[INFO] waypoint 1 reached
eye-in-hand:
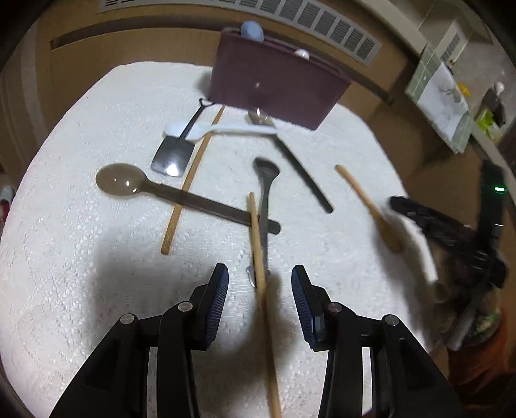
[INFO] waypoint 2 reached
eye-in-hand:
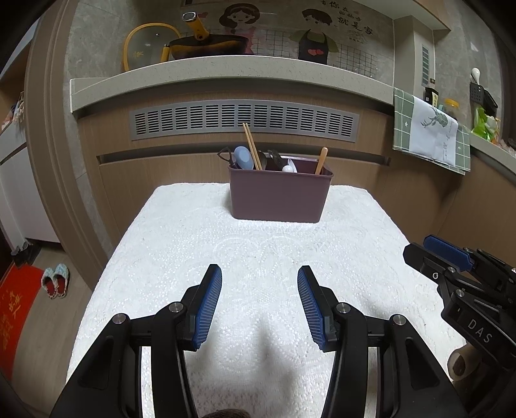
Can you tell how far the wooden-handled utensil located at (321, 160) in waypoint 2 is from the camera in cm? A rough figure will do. 38 cm
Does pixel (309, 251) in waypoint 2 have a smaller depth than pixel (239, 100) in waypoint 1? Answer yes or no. no
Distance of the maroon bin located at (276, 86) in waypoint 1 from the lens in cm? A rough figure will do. 22 cm
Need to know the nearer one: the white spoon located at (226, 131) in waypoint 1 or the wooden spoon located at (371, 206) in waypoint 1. the white spoon
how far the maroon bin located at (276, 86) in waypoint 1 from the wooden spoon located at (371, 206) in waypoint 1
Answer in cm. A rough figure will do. 20 cm
